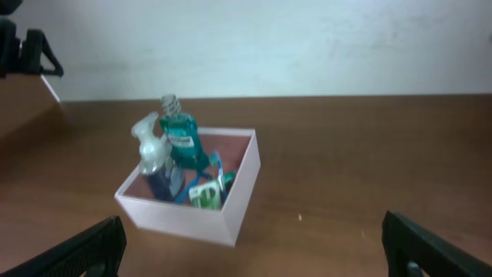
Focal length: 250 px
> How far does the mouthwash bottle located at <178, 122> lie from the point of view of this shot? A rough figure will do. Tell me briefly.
19 inches.
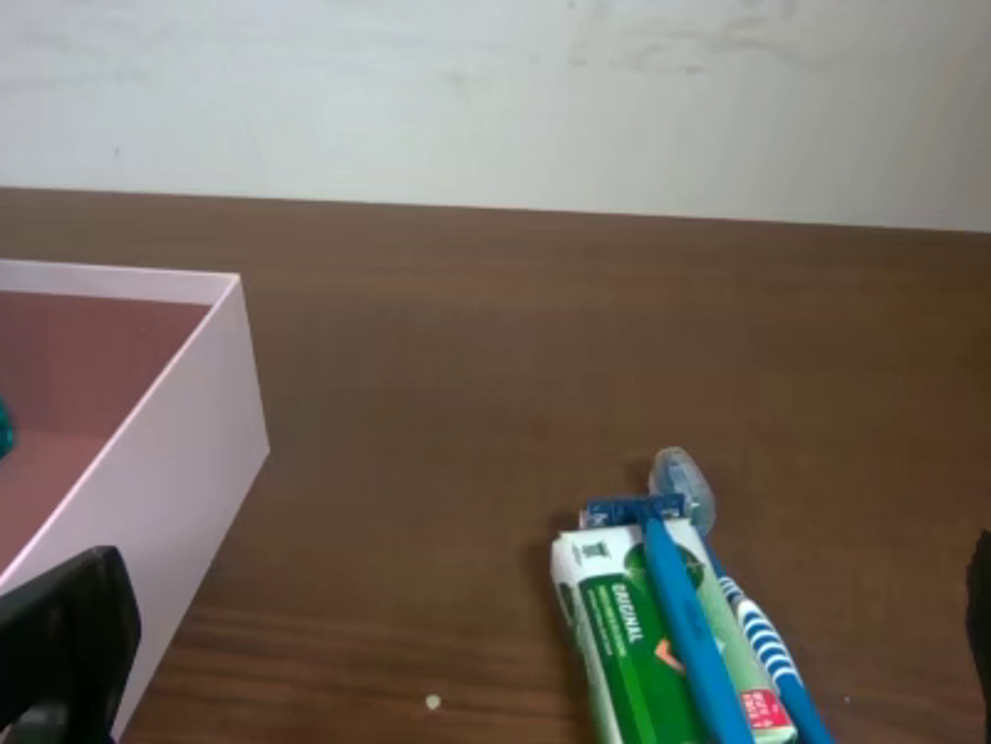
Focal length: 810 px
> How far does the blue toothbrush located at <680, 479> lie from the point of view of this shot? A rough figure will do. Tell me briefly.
13 inches.
